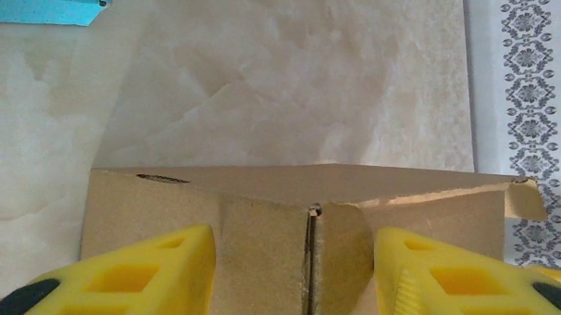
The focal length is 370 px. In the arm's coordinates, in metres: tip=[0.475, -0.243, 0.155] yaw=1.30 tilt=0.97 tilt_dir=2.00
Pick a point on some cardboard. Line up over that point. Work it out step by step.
Cardboard: at (294, 228)
Spot straight below the gripper: (293, 244)
Gap right in the picture ≈ -0.009 m
Gap up in the picture ≈ 0.007 m
Picture right, in the arm's axes = (cos(yaw), sin(yaw)) = (cos(1.30), sin(1.30)) = (0.267, 0.964)
Picture up, in the arm's axes = (-sin(yaw), cos(yaw)) = (-0.964, 0.267)
Move = gap right · picture right + gap up · picture up = -0.009 · (0.267, 0.964) + 0.007 · (-0.964, 0.267) = (-0.009, -0.007) m
Goal = tip + move = (0.475, -0.243) + (-0.009, -0.007) = (0.466, -0.250) m
Distance to move = √((-0.009)² + (-0.007)²) = 0.011 m
Lined up before moving (within 0.02 m)? 0.011 < 0.02, so yes
